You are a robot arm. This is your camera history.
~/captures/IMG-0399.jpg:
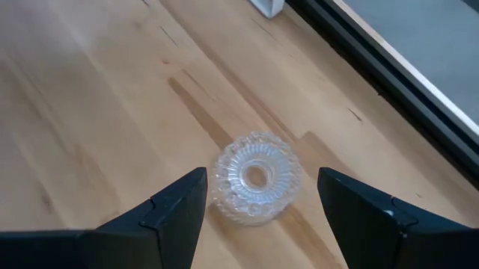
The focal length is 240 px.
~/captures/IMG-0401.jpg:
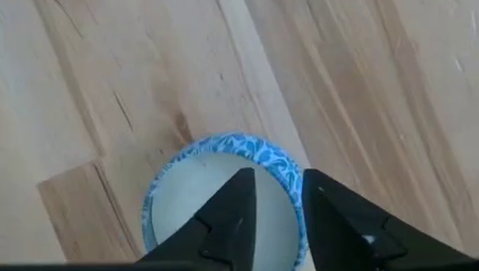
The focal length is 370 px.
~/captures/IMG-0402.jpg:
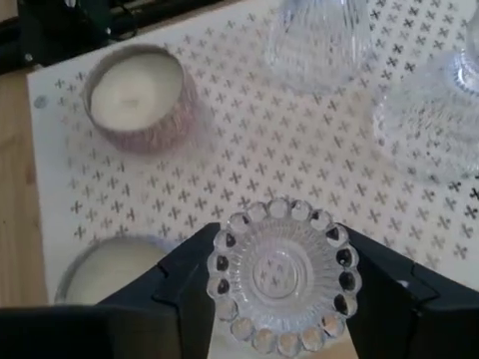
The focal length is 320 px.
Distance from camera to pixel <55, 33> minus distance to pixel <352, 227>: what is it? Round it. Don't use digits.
twenty-six centimetres
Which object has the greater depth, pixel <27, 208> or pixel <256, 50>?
pixel <27, 208>
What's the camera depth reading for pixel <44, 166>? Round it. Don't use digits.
twenty-one centimetres
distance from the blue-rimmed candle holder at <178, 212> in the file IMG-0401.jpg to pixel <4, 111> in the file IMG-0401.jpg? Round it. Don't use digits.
twelve centimetres
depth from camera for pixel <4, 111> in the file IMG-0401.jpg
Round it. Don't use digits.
nineteen centimetres
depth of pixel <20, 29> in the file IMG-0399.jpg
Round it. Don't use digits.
twenty-three centimetres
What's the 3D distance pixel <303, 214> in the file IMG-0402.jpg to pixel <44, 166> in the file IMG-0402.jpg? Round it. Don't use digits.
nineteen centimetres
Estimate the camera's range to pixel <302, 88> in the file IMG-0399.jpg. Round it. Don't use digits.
twenty-one centimetres
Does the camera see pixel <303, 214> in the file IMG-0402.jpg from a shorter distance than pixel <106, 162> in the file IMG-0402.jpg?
yes
